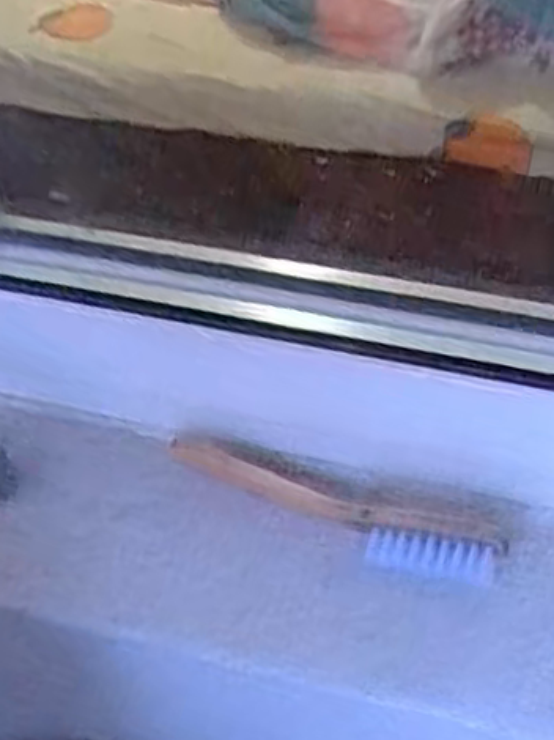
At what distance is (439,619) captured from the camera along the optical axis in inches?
21.30

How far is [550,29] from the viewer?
5.494ft

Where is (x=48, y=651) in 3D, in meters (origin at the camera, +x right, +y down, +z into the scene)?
(-0.133, 0.162, 0.586)

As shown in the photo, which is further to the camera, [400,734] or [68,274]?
[68,274]

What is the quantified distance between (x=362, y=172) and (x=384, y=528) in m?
1.249

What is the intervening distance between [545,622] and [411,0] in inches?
55.08

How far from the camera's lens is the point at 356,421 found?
22.43 inches

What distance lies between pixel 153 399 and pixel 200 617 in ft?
0.432

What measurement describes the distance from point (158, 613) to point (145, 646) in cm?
1.9

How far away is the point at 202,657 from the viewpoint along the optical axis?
0.546 metres

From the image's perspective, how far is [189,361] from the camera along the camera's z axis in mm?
579

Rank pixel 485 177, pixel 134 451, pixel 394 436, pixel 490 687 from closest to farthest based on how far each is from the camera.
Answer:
pixel 490 687 < pixel 394 436 < pixel 134 451 < pixel 485 177

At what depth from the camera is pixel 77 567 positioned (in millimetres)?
592

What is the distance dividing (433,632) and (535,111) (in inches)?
50.68

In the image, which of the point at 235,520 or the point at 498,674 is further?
the point at 235,520

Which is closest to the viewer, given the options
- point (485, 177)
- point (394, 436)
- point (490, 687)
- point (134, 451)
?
point (490, 687)

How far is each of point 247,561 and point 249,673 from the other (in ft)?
0.219

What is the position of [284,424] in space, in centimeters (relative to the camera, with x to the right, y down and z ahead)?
(0.4, 3.2, 58.8)

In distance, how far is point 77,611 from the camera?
570 mm

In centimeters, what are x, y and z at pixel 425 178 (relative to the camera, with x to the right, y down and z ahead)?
(24.3, -30.6, 170.9)

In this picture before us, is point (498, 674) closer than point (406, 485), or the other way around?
point (498, 674)

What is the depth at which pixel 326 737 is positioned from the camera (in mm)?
554

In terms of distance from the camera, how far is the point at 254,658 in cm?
54.0
